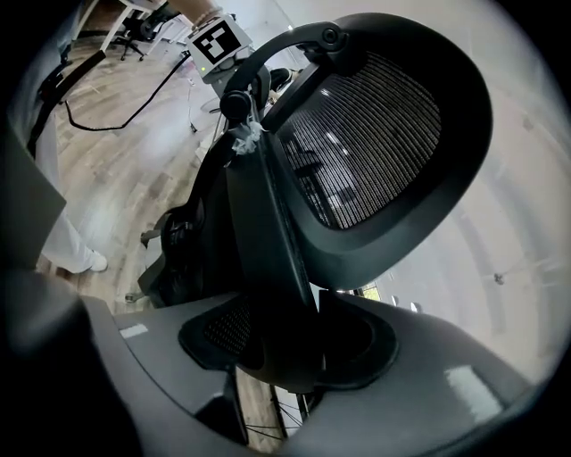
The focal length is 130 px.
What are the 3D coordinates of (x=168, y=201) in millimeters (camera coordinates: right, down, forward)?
(-942, -202, 868)

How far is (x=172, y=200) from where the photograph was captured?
90.9 centimetres

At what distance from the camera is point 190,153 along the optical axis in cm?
123.3

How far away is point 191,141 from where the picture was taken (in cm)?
129.1

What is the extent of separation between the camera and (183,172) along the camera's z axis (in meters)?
1.084

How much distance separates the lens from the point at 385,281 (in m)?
4.368

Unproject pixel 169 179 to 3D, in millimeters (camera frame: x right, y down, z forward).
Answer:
(-1010, -407, 927)

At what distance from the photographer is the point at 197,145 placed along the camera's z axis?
1.366 metres

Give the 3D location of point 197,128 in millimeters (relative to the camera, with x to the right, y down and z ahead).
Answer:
(-1213, -1345, 1416)

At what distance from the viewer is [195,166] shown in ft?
4.122

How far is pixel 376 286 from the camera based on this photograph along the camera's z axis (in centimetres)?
477.0

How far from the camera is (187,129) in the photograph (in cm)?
127.0
